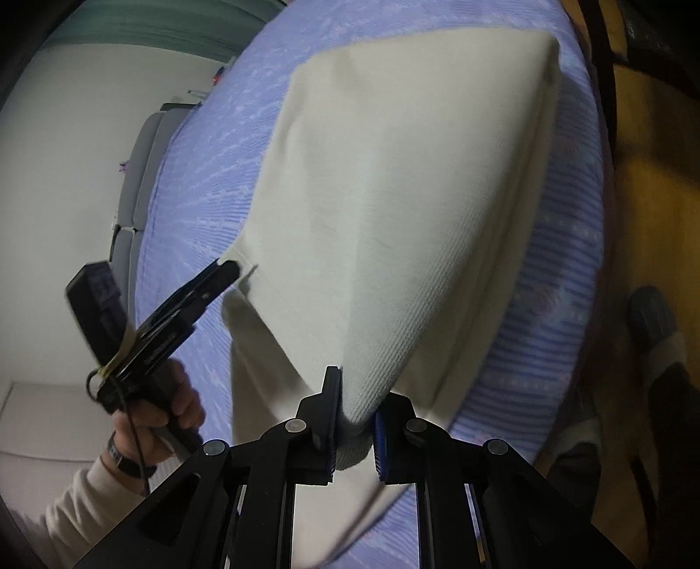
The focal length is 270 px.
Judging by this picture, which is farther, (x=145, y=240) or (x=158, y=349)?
(x=145, y=240)

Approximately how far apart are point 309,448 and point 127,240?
2086 mm

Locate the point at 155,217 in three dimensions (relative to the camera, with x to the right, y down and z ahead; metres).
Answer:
(-1.168, -0.491, 1.230)

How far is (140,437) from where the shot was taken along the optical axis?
0.169 meters

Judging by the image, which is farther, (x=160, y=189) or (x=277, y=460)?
(x=160, y=189)

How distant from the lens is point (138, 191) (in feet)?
4.262

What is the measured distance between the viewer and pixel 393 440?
0.075 metres

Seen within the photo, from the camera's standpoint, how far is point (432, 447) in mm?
67

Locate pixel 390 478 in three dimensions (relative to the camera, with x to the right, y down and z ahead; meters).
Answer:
(0.011, 0.050, 0.064)

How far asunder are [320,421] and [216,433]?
0.370 meters

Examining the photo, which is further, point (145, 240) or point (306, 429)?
point (145, 240)

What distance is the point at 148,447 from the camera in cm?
17.5

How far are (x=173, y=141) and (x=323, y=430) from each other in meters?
1.948

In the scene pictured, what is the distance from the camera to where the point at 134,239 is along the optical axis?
54.18 inches

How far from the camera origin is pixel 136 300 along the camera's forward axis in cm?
128.6

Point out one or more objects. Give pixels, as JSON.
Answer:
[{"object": "pants", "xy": [393, 218]}]

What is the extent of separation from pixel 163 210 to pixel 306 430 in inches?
57.93

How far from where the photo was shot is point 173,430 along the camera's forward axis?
19.6 centimetres
